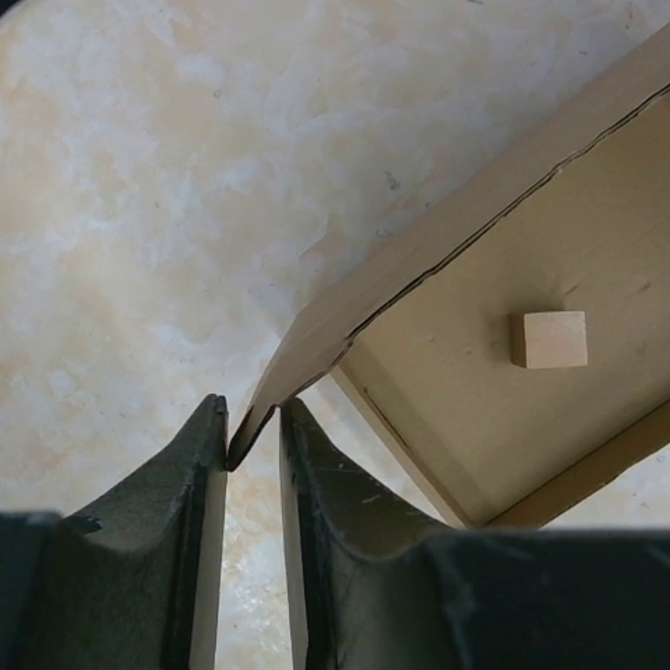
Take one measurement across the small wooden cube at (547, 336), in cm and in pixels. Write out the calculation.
Physical span ≈ 2.3 cm
Edge pixels: (547, 313), (549, 367)
Span in pixels = √((549 - 547)² + (367 - 313)²) = 54 px
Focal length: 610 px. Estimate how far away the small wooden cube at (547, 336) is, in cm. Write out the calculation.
Depth = focal length · physical span / span in pixels = 610 · 2.3 / 54 = 26.0 cm
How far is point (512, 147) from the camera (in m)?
0.279
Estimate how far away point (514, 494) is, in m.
0.285
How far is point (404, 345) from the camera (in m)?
0.292
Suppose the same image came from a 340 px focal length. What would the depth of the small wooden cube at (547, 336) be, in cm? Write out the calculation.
Depth = focal length · physical span / span in pixels = 340 · 2.3 / 54 = 14.5 cm
